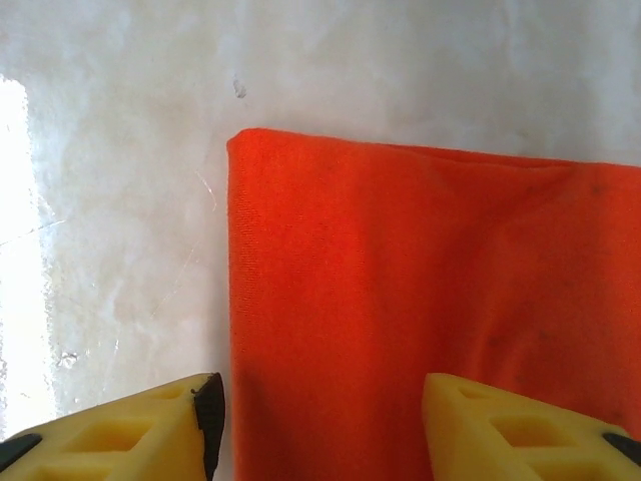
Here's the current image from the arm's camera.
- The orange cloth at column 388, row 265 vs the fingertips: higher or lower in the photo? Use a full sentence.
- In the photo, the orange cloth at column 388, row 265 appears higher than the fingertips.
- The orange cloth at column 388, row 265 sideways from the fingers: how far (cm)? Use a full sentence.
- Compared with the fingertips, the orange cloth sits off to the side by 2.0 cm right.
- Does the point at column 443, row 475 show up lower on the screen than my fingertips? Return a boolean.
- True.
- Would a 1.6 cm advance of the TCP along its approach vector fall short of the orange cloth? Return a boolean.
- true
